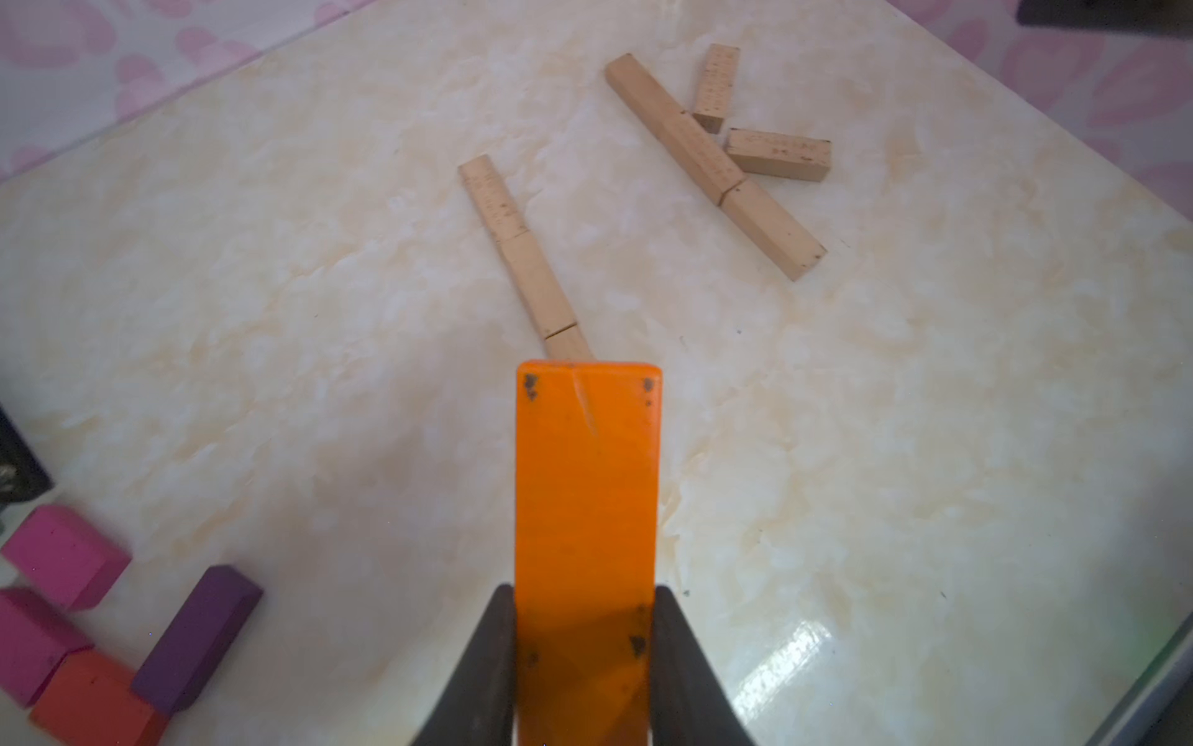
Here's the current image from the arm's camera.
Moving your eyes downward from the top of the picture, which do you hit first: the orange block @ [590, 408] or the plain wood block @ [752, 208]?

the plain wood block

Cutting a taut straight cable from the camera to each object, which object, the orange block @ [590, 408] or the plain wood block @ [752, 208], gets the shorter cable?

the orange block

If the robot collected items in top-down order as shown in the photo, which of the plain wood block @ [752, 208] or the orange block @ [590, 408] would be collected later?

the orange block

